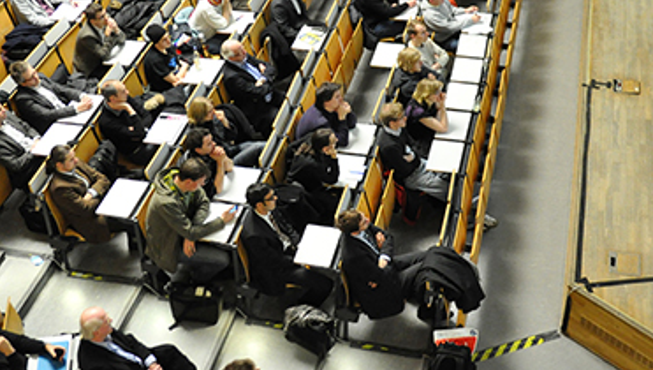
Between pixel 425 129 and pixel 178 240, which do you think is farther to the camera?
pixel 425 129

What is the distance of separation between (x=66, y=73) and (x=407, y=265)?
3412 millimetres

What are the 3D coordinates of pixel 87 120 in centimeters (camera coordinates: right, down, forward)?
(-176, -47, 640)

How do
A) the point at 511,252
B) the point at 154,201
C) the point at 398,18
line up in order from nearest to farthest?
the point at 154,201 → the point at 511,252 → the point at 398,18

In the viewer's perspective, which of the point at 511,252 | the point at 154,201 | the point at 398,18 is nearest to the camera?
the point at 154,201

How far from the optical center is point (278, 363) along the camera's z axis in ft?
18.7

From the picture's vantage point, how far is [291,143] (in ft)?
20.8

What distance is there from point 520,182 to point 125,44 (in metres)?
3.50

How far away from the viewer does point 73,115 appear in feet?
21.6

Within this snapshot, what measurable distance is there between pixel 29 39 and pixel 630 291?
5.13 m

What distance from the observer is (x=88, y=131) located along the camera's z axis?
6.32m

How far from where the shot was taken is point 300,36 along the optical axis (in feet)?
25.6

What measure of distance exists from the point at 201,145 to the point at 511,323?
2.46 m

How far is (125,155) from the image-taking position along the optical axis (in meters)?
6.59

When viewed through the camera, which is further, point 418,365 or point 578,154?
point 578,154

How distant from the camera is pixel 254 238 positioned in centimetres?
556

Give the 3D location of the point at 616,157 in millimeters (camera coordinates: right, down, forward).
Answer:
(2402, -228, 7189)

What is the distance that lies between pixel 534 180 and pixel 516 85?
1470mm

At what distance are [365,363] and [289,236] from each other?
963mm

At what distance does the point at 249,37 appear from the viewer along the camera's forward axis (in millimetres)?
7525

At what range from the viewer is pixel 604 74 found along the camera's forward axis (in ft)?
26.7

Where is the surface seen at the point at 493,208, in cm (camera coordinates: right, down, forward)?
(134, 19, 701)

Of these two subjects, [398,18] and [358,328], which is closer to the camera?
[358,328]
